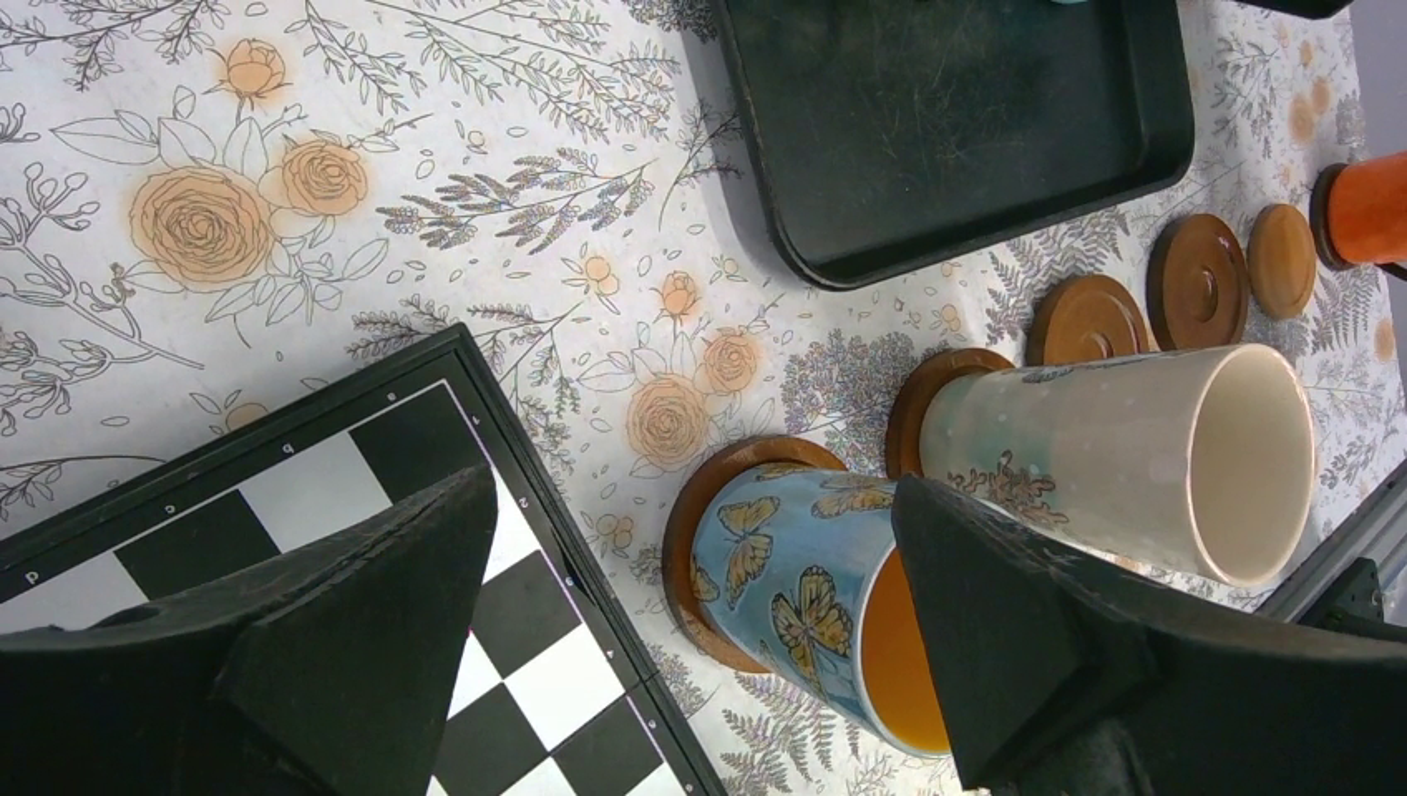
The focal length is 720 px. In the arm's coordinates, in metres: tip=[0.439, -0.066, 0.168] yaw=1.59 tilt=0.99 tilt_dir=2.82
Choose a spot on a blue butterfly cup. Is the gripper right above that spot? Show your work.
Blue butterfly cup: pixel (798, 571)
Spot straight below the gripper: (537, 466)
Offset right in the image ≈ 0.070 m
Offset up in the image ≈ -0.032 m
Image right, in the arm's axes = (cos(yaw), sin(yaw)) = (cos(1.59), sin(1.59)) = (-0.019, 1.000)
Image up, in the arm's axes = (-sin(yaw), cos(yaw)) = (-1.000, -0.019)
Move = offset right × image right + offset up × image up = 0.070 × (-0.019, 1.000) + (-0.032) × (-1.000, -0.019) = (0.031, 0.071) m
Goal = tip + move = (0.439, -0.066) + (0.031, 0.071) = (0.470, 0.005) m
Length of the move = √(0.031² + 0.071²) = 0.077 m
Lined up (within 0.02 m)? 0.077 ≥ 0.02, so no
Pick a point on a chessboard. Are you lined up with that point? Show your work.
Chessboard: pixel (564, 725)
Spot straight below the gripper: (537, 466)
Offset right in the image ≈ 0.013 m
Offset up in the image ≈ -0.100 m
Image right, in the arm's axes = (cos(yaw), sin(yaw)) = (cos(1.59), sin(1.59)) = (-0.019, 1.000)
Image up, in the arm's axes = (-sin(yaw), cos(yaw)) = (-1.000, -0.019)
Move = offset right × image right + offset up × image up = 0.013 × (-0.019, 1.000) + (-0.100) × (-1.000, -0.019) = (0.100, 0.015) m
Goal = tip + move = (0.439, -0.066) + (0.100, 0.015) = (0.539, -0.051) m
Length of the move = √(0.100² + 0.015²) = 0.101 m
Lined up (within 0.02 m)? 0.101 ≥ 0.02, so no
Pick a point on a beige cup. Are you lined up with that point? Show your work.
Beige cup: pixel (1140, 455)
Spot straight below the gripper: (537, 466)
Offset right in the image ≈ 0.196 m
Offset up in the image ≈ 0.005 m
Image right, in the arm's axes = (cos(yaw), sin(yaw)) = (cos(1.59), sin(1.59)) = (-0.019, 1.000)
Image up, in the arm's axes = (-sin(yaw), cos(yaw)) = (-1.000, -0.019)
Move = offset right × image right + offset up × image up = 0.196 × (-0.019, 1.000) + 0.005 × (-1.000, -0.019) = (-0.009, 0.196) m
Goal = tip + move = (0.439, -0.066) + (-0.009, 0.196) = (0.430, 0.130) m
Length of the move = √((-0.009)² + 0.196²) = 0.196 m
Lined up (within 0.02 m)? 0.196 ≥ 0.02, so no
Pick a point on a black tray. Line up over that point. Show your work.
Black tray: pixel (959, 120)
Spot straight below the gripper: (537, 466)
Offset right in the image ≈ 0.236 m
Offset up in the image ≈ 0.187 m
Image right, in the arm's axes = (cos(yaw), sin(yaw)) = (cos(1.59), sin(1.59)) = (-0.019, 1.000)
Image up, in the arm's axes = (-sin(yaw), cos(yaw)) = (-1.000, -0.019)
Move = offset right × image right + offset up × image up = 0.236 × (-0.019, 1.000) + 0.187 × (-1.000, -0.019) = (-0.191, 0.232) m
Goal = tip + move = (0.439, -0.066) + (-0.191, 0.232) = (0.248, 0.166) m
Length of the move = √((-0.191)² + 0.232²) = 0.301 m
Already lined up (within 0.02 m)? 0.301 ≥ 0.02, so no
